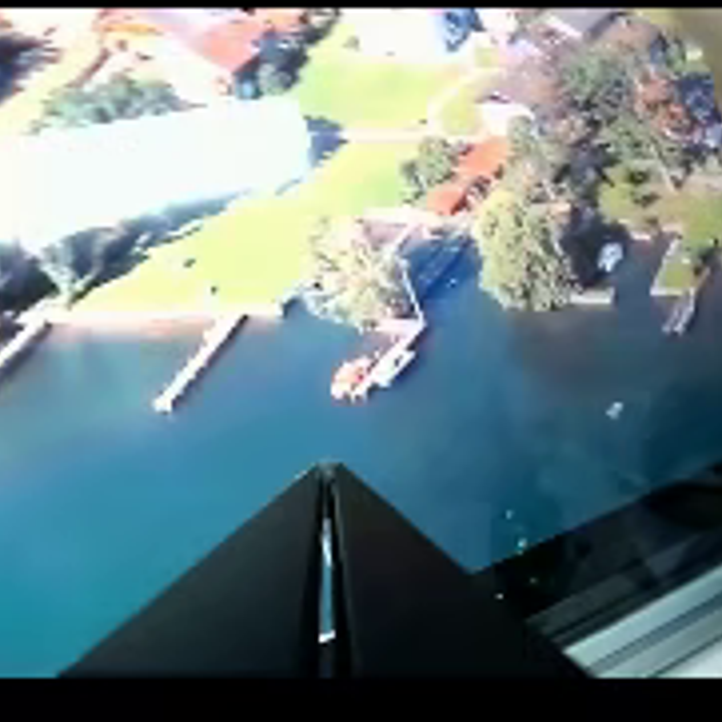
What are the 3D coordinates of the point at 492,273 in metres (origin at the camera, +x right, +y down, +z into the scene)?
(0.076, -0.051, 0.560)

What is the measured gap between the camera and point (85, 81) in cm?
47.5

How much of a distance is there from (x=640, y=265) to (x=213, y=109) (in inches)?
11.17

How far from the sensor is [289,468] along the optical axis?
0.486 meters

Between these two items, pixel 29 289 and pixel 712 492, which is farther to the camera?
pixel 712 492

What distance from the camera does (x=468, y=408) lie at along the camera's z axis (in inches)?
21.21

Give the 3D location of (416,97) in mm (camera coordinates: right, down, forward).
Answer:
(32, -153, 560)

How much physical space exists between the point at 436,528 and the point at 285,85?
0.255m

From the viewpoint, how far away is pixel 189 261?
1.579 ft

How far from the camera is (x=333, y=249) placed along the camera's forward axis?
0.518 m

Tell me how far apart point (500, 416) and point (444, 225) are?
0.113 meters

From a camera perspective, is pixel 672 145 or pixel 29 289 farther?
pixel 672 145

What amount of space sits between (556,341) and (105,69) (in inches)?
11.61

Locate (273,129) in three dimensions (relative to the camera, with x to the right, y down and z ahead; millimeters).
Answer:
(-47, -125, 515)

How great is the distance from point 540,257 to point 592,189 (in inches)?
2.51

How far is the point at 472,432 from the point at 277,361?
12.1 cm

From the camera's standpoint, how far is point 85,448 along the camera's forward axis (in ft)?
1.460

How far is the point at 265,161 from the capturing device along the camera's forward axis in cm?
50.9

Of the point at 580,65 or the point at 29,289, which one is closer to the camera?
the point at 29,289

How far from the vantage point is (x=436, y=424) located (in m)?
0.528

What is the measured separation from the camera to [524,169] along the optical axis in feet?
1.916
